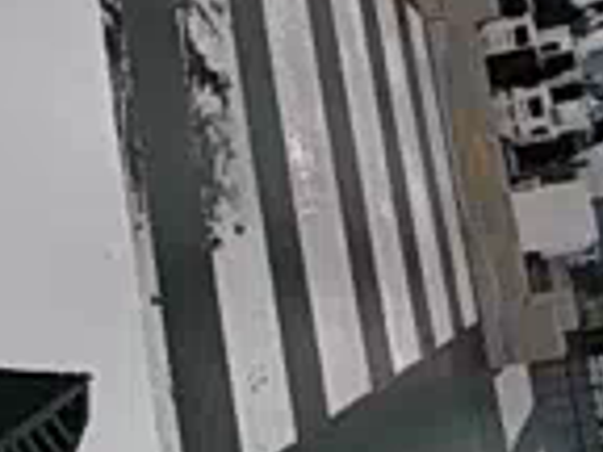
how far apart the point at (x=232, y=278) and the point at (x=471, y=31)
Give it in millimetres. Approximately 5452 mm.
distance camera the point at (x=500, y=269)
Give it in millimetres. Approximately 7046 mm.
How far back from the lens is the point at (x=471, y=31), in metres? Approximately 7.605 m.
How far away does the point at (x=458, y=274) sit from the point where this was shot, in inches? Approximately 238.1 in.
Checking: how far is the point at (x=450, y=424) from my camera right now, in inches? Approximately 198.0 in.
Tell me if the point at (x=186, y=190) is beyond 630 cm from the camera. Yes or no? No.
